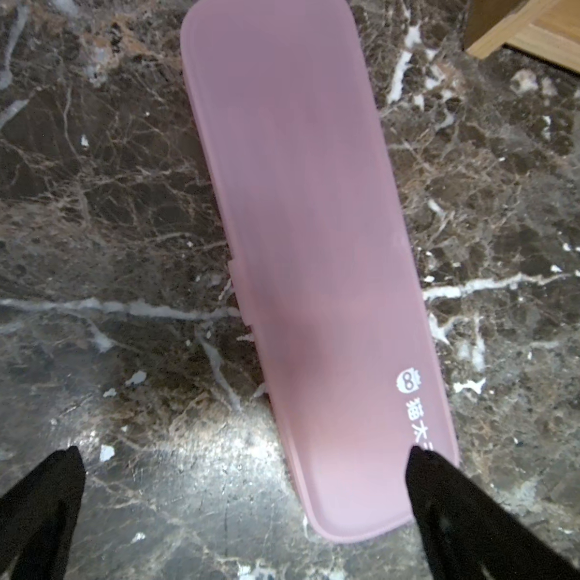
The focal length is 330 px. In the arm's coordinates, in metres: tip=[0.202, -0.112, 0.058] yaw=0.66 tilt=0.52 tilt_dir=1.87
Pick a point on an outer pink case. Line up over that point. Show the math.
Outer pink case: pixel (276, 77)
Going straight down, the gripper lands at: (229, 406)
Gap right in the picture ≈ 0.019 m
Gap up in the picture ≈ 0.130 m
Picture right, in the arm's axes = (cos(yaw), sin(yaw)) = (cos(0.66), sin(0.66)) = (0.790, 0.613)
Picture up, in the arm's axes = (-sin(yaw), cos(yaw)) = (-0.613, 0.790)
Move = gap right × picture right + gap up × picture up = 0.019 × (0.790, 0.613) + 0.130 × (-0.613, 0.790) = (-0.065, 0.114) m
Target = tip + move = (0.202, -0.112) + (-0.065, 0.114) = (0.137, 0.002) m
Distance to move = √((-0.065)² + 0.114²) = 0.131 m
Lined up to begin with (within 0.02 m)? 0.131 ≥ 0.02, so no
